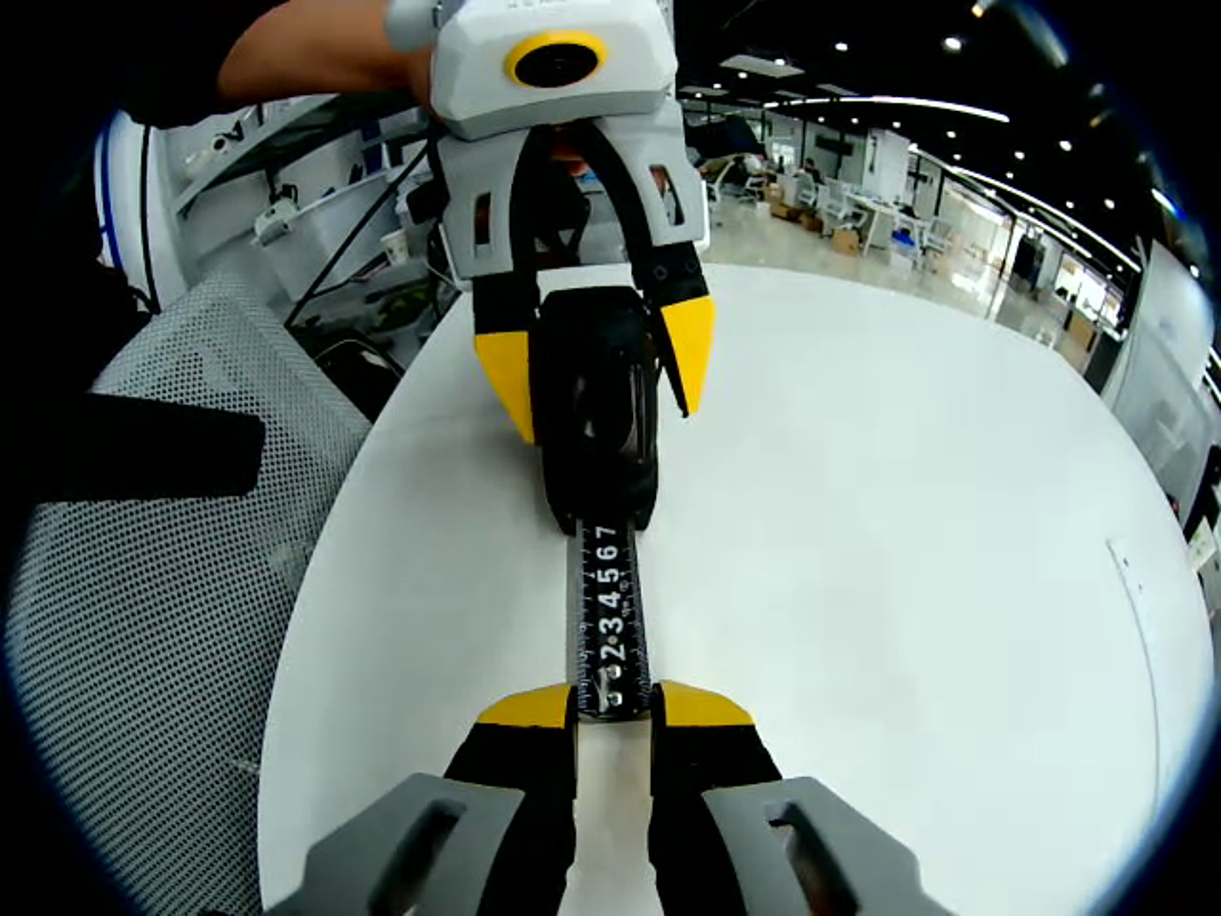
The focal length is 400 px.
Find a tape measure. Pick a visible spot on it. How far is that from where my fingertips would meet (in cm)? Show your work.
Where the fingertips would meet: pixel (629, 669), depth: about 12.5 cm
Tape measure: pixel (613, 653), depth: about 12.4 cm
Ahead = object depth - fingertip depth = 12.4 - 12.5 = -0.1 cm
Right of the fingertips: about -0.5 cm
Down from the fingertips: about -0.7 cm
Straight-line distance = sqrt(ahead^2 + right^2 + down^2) = sqrt((-0.1)^2 + (-0.5)^2 + (-0.7)^2) = 0.9 cm
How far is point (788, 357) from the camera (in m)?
0.272
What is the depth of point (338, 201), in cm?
67.1
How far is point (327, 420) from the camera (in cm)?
21.8
